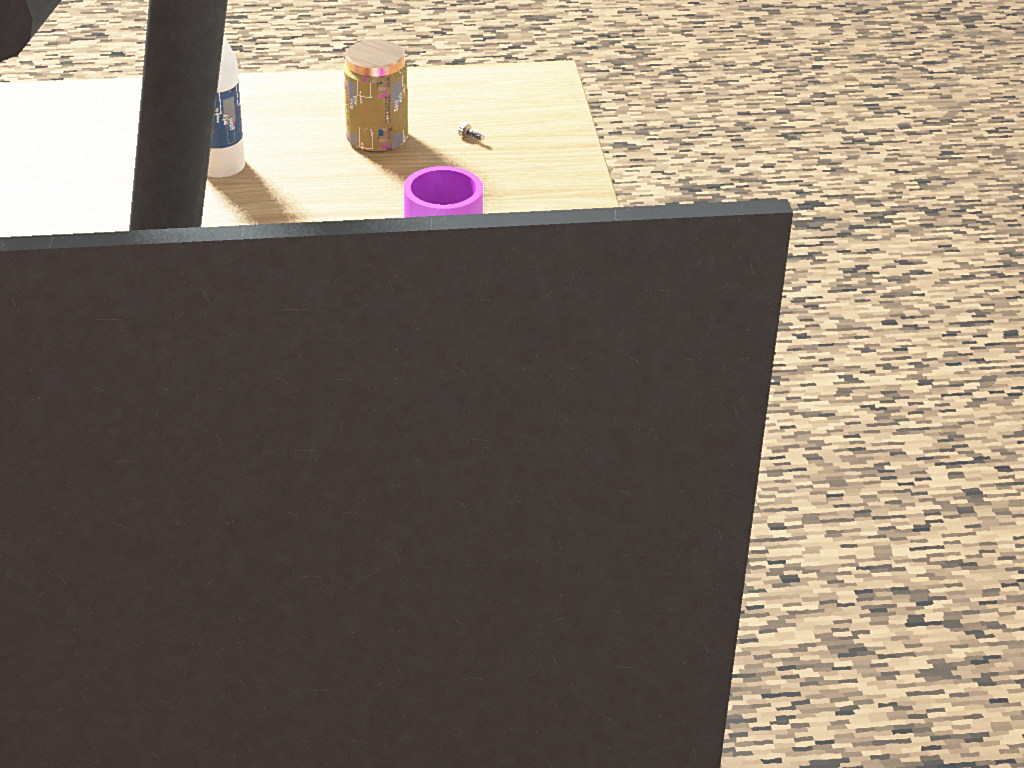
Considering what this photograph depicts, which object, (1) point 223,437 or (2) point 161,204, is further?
(2) point 161,204

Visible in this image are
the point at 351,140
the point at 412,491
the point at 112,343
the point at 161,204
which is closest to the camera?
the point at 112,343

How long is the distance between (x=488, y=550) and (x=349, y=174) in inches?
29.44

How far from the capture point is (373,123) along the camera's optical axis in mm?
2321

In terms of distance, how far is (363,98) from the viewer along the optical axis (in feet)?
7.55

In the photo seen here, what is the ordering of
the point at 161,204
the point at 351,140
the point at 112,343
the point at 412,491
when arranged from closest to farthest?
1. the point at 112,343
2. the point at 412,491
3. the point at 161,204
4. the point at 351,140

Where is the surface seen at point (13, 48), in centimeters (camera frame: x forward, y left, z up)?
(155.8, 40.6, 27.3)

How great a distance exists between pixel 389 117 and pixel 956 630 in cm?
124.8

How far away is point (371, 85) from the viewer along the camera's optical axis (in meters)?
2.29

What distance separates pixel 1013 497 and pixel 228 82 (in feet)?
5.25

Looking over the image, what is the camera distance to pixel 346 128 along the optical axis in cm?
235.6

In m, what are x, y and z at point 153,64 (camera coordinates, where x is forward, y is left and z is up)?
(1.705, 0.320, 0.285)

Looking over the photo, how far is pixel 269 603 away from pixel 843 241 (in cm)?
229.5

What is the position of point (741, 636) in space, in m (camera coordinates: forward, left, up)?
(2.913, -0.350, -0.385)

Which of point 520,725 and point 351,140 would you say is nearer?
point 520,725

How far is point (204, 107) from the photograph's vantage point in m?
1.74

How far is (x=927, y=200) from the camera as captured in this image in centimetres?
390.7

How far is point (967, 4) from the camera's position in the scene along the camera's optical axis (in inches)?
181.53

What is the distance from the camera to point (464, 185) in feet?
7.34

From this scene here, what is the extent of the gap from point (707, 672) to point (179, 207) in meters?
0.67

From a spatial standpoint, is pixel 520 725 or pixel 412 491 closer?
pixel 412 491

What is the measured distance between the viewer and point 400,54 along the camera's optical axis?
2302 millimetres

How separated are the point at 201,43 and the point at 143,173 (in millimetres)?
156
